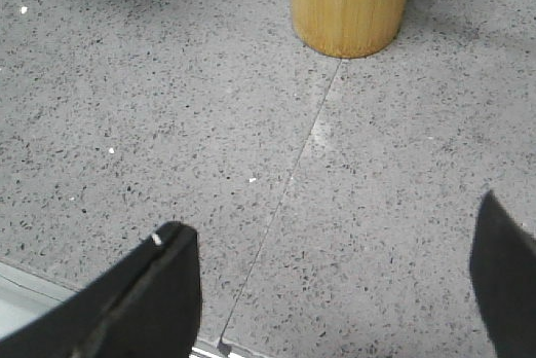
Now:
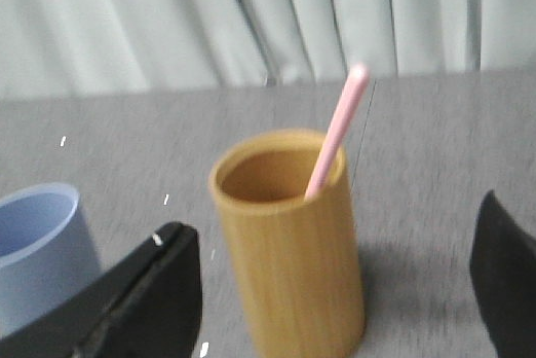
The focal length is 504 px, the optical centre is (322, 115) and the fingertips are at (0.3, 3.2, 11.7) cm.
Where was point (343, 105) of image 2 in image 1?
out of view
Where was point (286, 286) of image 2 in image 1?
out of view
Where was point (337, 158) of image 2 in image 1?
out of view
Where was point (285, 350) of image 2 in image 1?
[326, 30]
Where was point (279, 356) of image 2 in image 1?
[318, 35]
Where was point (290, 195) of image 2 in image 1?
out of view
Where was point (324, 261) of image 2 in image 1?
out of view
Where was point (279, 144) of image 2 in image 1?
out of view
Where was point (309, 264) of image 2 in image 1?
out of view
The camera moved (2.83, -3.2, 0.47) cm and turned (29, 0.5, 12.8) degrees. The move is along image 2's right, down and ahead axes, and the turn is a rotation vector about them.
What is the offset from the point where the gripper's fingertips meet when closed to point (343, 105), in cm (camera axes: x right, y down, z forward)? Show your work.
Match in image 1: out of view, so can't triangulate
Depth ≈ 22.8 cm
Right of the camera = (x - centre x) × depth / focal length = (343 - 322) × 22.8 / 504 = 1.0 cm
Down from the camera = (y - centre y) × depth / focal length = (105 - 115) × 22.8 / 504 = -0.5 cm
From the fingertips = (right, down, depth) - fingertips = (1.0, -0.5, 22.8) - (0.3, 3.2, 11.7) = (0.7, -3.7, 11.1) cm
If I closed now, would that point be between the fingertips? no
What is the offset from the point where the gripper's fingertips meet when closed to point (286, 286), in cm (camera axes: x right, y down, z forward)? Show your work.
Match in image 1: out of view, so can't triangulate
Depth ≈ 28.9 cm
Right of the camera = (x - centre x) × depth / focal length = (286 - 322) × 28.9 / 504 = -2.1 cm
Down from the camera = (y - centre y) × depth / focal length = (286 - 115) × 28.9 / 504 = 9.8 cm
From the fingertips = (right, down, depth) - fingertips = (-2.1, 9.8, 28.9) - (0.3, 3.2, 11.7) = (-2.4, 6.6, 17.2) cm
If I closed now, would that point be between the fingertips? no
